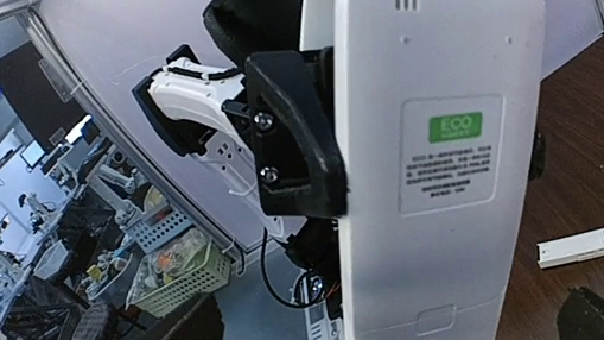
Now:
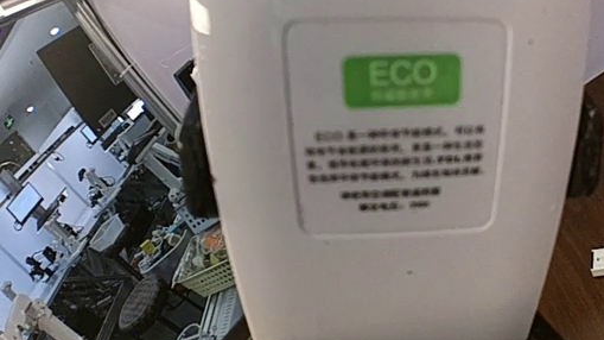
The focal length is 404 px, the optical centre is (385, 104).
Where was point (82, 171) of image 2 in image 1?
[22, 197]
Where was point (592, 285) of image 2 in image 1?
[540, 276]
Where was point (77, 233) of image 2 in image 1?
[20, 261]
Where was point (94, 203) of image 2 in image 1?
[36, 230]
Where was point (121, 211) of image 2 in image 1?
[63, 237]
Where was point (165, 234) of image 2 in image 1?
[111, 259]
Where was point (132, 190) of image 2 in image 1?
[73, 216]
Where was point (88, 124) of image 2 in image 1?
[37, 143]
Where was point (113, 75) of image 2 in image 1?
[62, 93]
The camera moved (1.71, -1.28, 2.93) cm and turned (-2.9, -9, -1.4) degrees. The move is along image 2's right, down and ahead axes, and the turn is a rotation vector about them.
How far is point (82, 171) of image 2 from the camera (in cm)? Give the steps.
In image 1: (22, 197)
Lens distortion: too large to triangulate
Estimated depth ≈ 309.5 cm
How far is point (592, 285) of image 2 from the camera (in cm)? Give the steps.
In image 1: (540, 276)
Lens distortion: too large to triangulate
Estimated depth ≈ 41.5 cm
